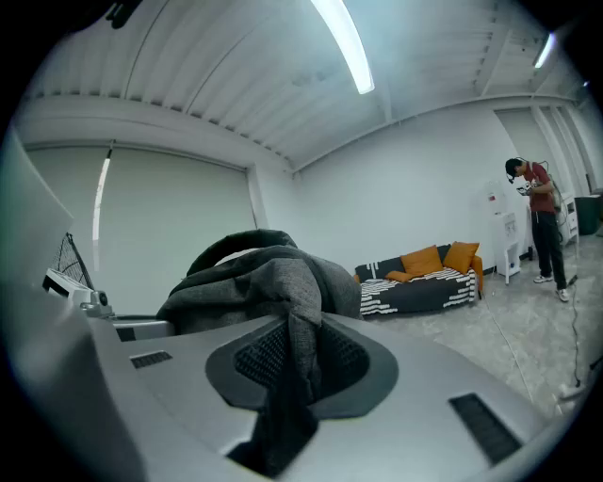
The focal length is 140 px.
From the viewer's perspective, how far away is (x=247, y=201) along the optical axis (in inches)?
84.84

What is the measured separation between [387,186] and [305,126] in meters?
1.783

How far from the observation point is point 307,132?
2.197 metres

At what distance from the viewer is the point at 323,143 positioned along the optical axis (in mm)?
2558

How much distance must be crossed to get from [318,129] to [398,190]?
5.872ft

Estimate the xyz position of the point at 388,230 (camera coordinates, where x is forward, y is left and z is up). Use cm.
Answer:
(232.5, -152.4, 22.8)

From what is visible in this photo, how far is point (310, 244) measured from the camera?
9.790 ft

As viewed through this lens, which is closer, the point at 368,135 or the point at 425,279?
the point at 425,279

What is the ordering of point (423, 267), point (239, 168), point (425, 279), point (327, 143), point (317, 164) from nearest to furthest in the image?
point (425, 279)
point (423, 267)
point (239, 168)
point (327, 143)
point (317, 164)

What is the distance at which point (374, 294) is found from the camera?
182.5 cm

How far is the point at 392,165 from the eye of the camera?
2.153 m

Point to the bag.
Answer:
[253,278]

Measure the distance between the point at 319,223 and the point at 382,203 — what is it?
1294 millimetres

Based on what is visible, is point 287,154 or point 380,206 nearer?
point 380,206

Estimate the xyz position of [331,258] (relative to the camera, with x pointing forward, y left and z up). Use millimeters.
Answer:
(2951, -588, -326)

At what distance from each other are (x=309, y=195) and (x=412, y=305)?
9.054 feet

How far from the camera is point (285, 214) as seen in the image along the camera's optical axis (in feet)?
8.315

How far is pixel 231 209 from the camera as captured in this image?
1.877m
